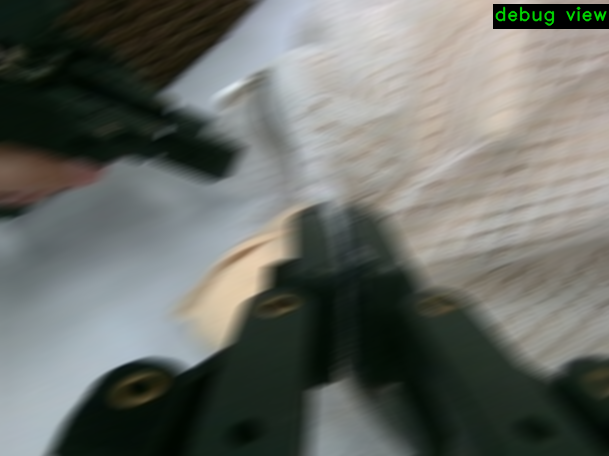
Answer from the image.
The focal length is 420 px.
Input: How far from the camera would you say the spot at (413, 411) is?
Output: 0.070 m
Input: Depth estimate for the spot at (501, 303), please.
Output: 0.160 m
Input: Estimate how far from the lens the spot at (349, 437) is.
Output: 0.174 m
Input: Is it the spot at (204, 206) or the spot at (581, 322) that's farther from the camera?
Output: The spot at (204, 206)
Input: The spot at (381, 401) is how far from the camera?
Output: 0.083 m
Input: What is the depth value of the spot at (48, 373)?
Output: 0.249 m
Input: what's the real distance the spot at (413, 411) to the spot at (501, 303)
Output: 0.107 m
